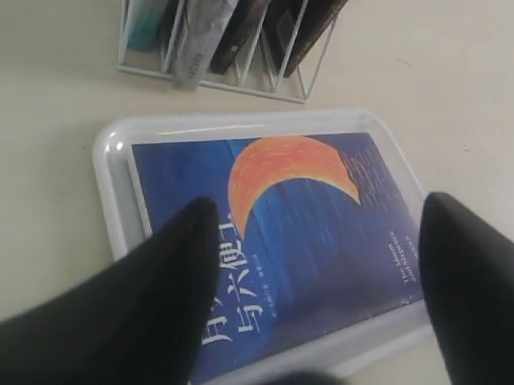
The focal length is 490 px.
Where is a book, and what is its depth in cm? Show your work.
Location: (318, 231)
Edges: (254, 138), (315, 341)
Span in the image = √((315 − 254)² + (341 − 138)²) = 212 px
Actual span ≈ 14.9 cm
Distance from the camera = focal length × actual span / span in the image = 490 × 14.9 / 212 = 34.4 cm
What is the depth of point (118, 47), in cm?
38.2
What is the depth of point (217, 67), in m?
0.413
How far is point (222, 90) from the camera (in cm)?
41.1
